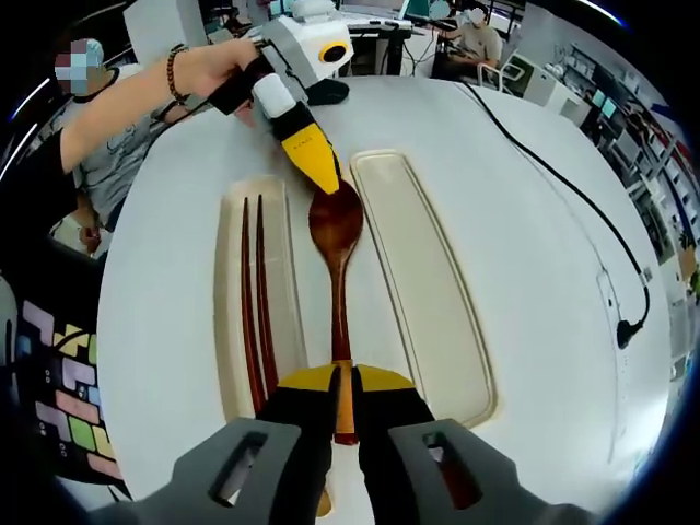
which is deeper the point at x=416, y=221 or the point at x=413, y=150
The point at x=413, y=150.
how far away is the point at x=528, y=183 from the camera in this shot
8.1 inches.
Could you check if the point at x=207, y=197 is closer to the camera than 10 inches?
Yes.
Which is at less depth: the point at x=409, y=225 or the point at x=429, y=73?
The point at x=409, y=225.
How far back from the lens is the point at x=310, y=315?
5.7 inches.
